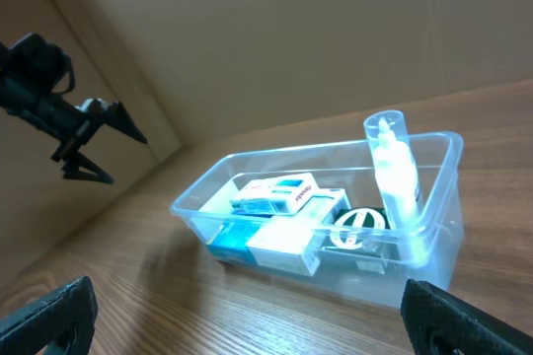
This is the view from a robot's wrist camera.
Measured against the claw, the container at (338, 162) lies right.
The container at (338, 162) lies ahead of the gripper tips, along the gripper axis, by 26.5 centimeters.
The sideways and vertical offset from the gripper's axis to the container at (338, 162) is 8.9 centimeters right and 6.4 centimeters down.
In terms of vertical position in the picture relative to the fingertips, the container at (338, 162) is further up.
